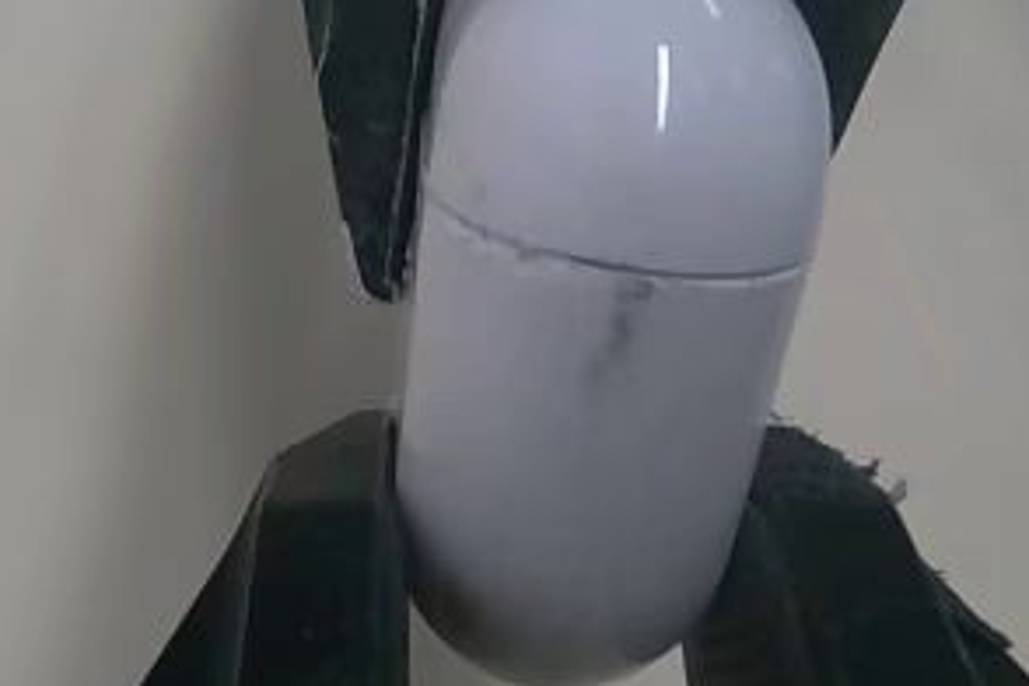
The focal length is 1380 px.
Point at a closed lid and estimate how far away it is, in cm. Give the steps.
Location: (624, 75)
Edges: (441, 64), (828, 104)
Apparent span = √((828 - 441)² + (104 - 64)²) = 389 px
Actual span ≈ 2.0 cm
Depth = focal length × actual span / apparent span = 1380 × 2.0 / 389 = 7.1 cm
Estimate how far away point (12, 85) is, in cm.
23.1
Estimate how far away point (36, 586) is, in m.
0.176
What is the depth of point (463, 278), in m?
0.070
